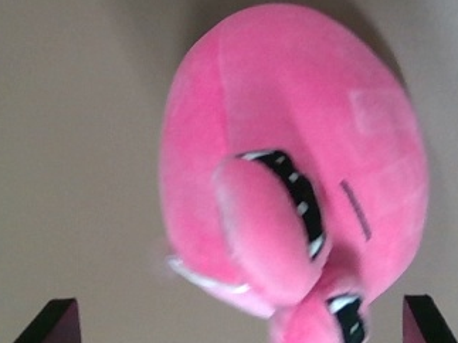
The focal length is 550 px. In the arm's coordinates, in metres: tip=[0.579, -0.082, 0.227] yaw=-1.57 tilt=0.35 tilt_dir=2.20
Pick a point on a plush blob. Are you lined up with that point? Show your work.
Plush blob: at (292, 167)
Where the gripper would land: (279, 236)
Offset right in the image: about -0.003 m
Offset up in the image: about 0.012 m
Image right, in the arm's axes = (cos(yaw), sin(yaw)) = (cos(-1.57), sin(-1.57)) = (0.001, -1.000)
Image up, in the arm's axes = (-sin(yaw), cos(yaw)) = (1.000, 0.001)
Move = offset right * image right + offset up * image up = -0.003 * (0.001, -1.000) + 0.012 * (1.000, 0.001) = (0.012, 0.003) m
Goal = tip + move = (0.579, -0.082) + (0.012, 0.003) = (0.591, -0.079) m
Distance to move = sqrt(0.012^2 + 0.003^2) = 0.012 m
Lined up (within 0.02 m)? 0.012 < 0.02, so yes
